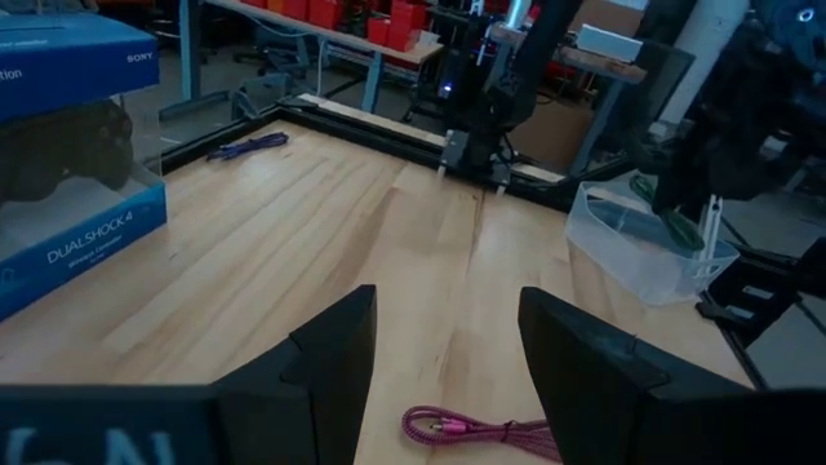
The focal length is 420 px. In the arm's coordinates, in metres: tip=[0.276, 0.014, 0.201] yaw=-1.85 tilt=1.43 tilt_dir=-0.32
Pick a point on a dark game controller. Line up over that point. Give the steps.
Dark game controller: pixel (70, 142)
Spot straight below the gripper: below the image
Offset right in the image: about -0.252 m
Offset up in the image: about 0.215 m
Image right, in the arm's axes = (cos(yaw), sin(yaw)) = (cos(-1.85), sin(-1.85)) = (-0.276, -0.961)
Image up, in the arm's axes = (-sin(yaw), cos(yaw)) = (0.961, -0.276)
Move = offset right * image right + offset up * image up = -0.252 * (-0.276, -0.961) + 0.215 * (0.961, -0.276) = (0.276, 0.183) m
Target = tip + move = (0.276, 0.014) + (0.276, 0.183) = (0.552, 0.197) m
Distance to move = sqrt(0.276^2 + 0.183^2) = 0.331 m
Lined up already (within 0.02 m)? 0.331 >= 0.02, so no
